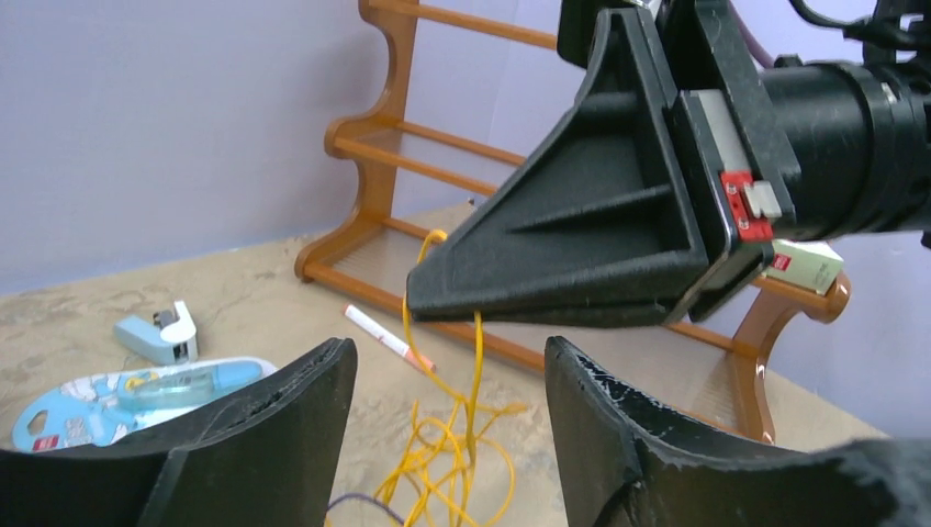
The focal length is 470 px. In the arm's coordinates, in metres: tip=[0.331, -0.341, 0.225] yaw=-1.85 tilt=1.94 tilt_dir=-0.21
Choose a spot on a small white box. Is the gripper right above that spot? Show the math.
Small white box: pixel (806, 266)
Where the gripper would land: (447, 347)
Error right in the picture ≈ 0.289 m
Error up in the picture ≈ 0.219 m
Picture right, in the arm's axes = (cos(yaw), sin(yaw)) = (cos(-1.85), sin(-1.85)) = (-0.276, -0.961)
Picture up, in the arm's axes = (-sin(yaw), cos(yaw)) = (0.961, -0.276)
Move = error right · picture right + error up · picture up = 0.289 · (-0.276, -0.961) + 0.219 · (0.961, -0.276) = (0.131, -0.338) m
New position = tip + move = (0.331, -0.341) + (0.131, -0.338) = (0.462, -0.679) m
Distance to move = √(0.131² + (-0.338)²) = 0.362 m
Lined up (within 0.02 m)? 0.362 ≥ 0.02, so no
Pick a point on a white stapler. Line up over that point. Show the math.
White stapler: pixel (163, 340)
Where the gripper would land: (447, 347)
Error right in the picture ≈ -0.214 m
Error up in the picture ≈ 0.190 m
Picture right, in the arm's axes = (cos(yaw), sin(yaw)) = (cos(-1.85), sin(-1.85)) = (-0.276, -0.961)
Picture up, in the arm's axes = (-sin(yaw), cos(yaw)) = (0.961, -0.276)
Move = error right · picture right + error up · picture up = -0.214 · (-0.276, -0.961) + 0.190 · (0.961, -0.276) = (0.242, 0.153) m
New position = tip + move = (0.331, -0.341) + (0.242, 0.153) = (0.573, -0.188) m
Distance to move = √(0.242² + 0.153²) = 0.286 m
Lined up to begin with (within 0.02 m)? 0.286 ≥ 0.02, so no
